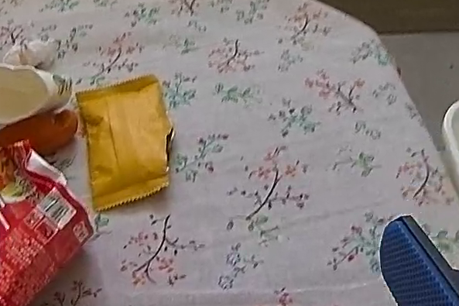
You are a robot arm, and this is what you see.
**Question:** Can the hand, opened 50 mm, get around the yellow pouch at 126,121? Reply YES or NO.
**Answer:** NO

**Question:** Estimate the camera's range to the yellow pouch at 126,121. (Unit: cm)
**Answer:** 38.2 cm

